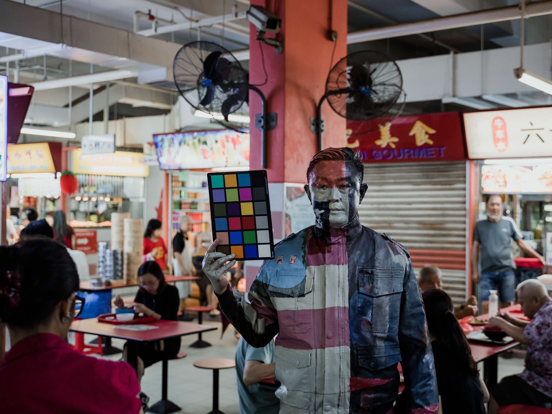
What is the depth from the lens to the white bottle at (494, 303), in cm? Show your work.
Edge pixels: (493, 289), (493, 316)
Actual size across the line of sight ~ 24.4 cm
Size in pixels = 316 - 289 = 27 px
Focal length ~ 590 px
Depth = focal length * actual size / size in pixels = 590 * 24.4 / 27 = 533.2 cm
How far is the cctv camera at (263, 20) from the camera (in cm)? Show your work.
Edge pixels: (247, 11), (279, 30)
Actual size across the line of sight ~ 30.4 cm
Size in pixels = sqrt((279 - 247)**2 + (30 - 11)**2) = 37 px
Depth = focal length * actual size / size in pixels = 590 * 30.4 / 37 = 484.8 cm
